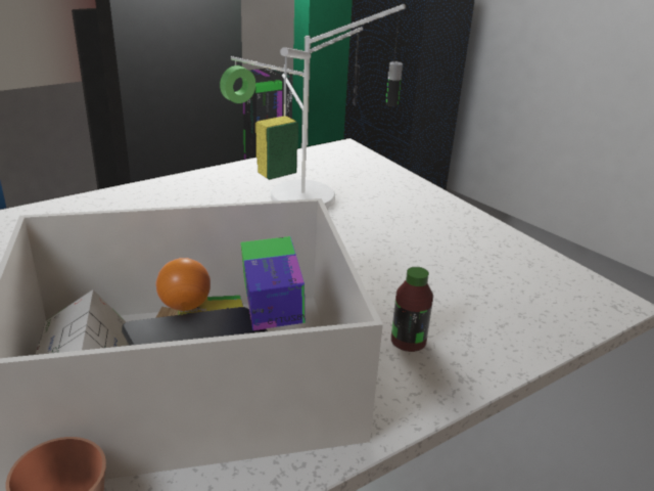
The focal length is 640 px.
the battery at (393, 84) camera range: 107.6 cm
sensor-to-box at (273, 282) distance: 73.1 cm
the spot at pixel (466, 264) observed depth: 110.7 cm
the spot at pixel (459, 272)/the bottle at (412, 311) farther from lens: The spot at pixel (459, 272)
